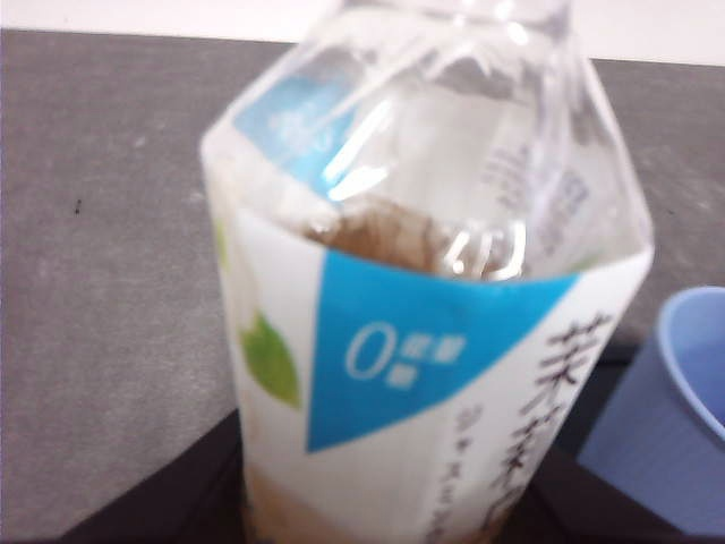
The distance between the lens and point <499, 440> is 6.4 cm.
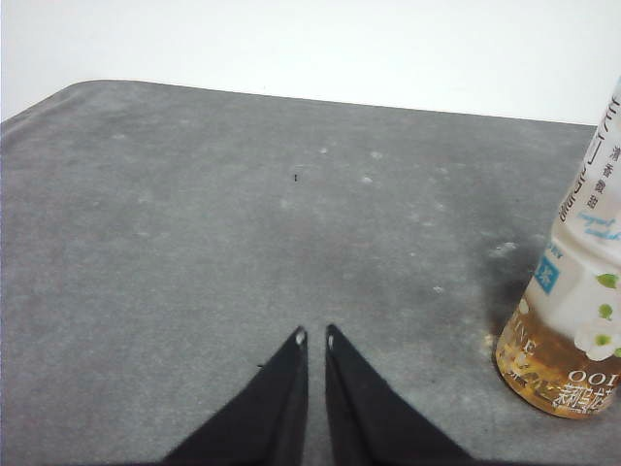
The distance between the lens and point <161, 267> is 32.3 cm.
